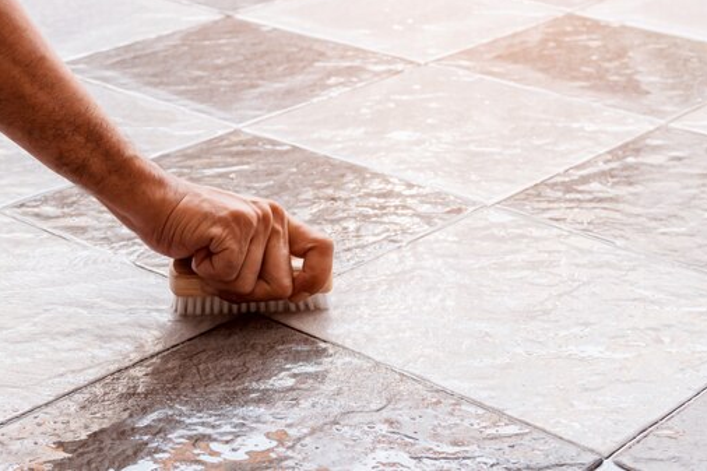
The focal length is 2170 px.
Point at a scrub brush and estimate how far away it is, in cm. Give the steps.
Position in the image: (220, 306)
Endpoints: (171, 290), (327, 308)
Apparent size = sqrt((327 - 171)^2 + (308 - 290)^2) = 157 px
Real size ≈ 12.1 cm
Distance from the camera = focal length * real size / apparent size = 2170 * 12.1 / 157 = 167.2 cm
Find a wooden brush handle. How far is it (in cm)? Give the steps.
Position in the image: (192, 278)
Endpoints: (171, 278), (333, 280)
Apparent size = sqrt((333 - 171)^2 + (280 - 278)^2) = 162 px
Real size ≈ 12.4 cm
Distance from the camera = focal length * real size / apparent size = 2170 * 12.4 / 162 = 166.1 cm
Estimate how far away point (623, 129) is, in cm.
206.4
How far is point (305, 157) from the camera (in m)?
1.986
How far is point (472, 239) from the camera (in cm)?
180.1
